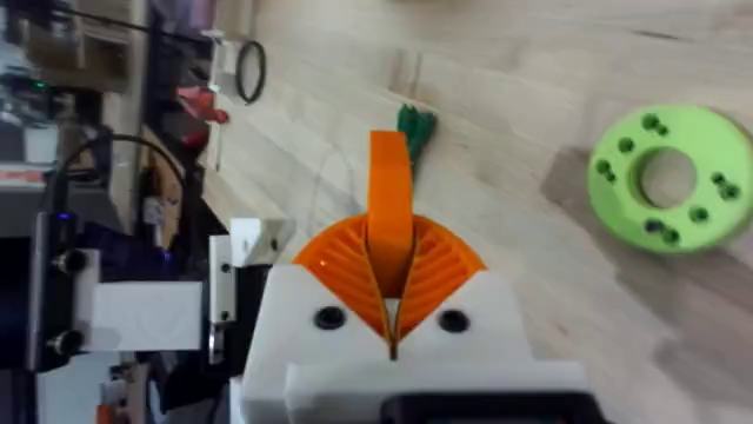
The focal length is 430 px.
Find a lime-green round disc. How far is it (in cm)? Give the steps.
Location: (684, 229)
Edge pixels: (670, 105), (670, 252)
Apparent size = 252 - 105 = 147 px
True size ≈ 8.8 cm
Depth = focal length × true size / apparent size = 430 × 8.8 / 147 = 25.7 cm
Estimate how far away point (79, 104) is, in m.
3.707
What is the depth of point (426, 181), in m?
0.438
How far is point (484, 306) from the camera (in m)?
0.141
